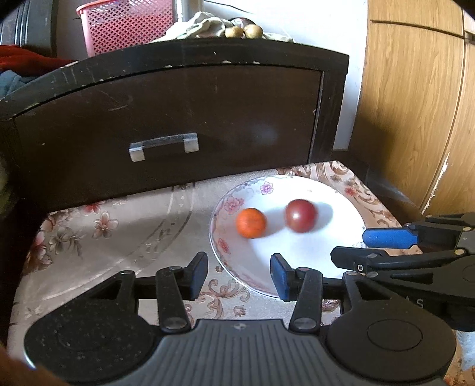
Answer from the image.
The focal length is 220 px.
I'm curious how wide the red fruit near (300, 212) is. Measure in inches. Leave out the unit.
1.6
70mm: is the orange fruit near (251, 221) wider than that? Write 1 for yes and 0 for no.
0
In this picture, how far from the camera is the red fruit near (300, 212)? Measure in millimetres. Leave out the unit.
257
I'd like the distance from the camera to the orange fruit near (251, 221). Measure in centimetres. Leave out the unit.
25.3
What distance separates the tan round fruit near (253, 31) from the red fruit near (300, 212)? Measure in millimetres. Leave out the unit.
260
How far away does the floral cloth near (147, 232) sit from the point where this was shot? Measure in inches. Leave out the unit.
10.7
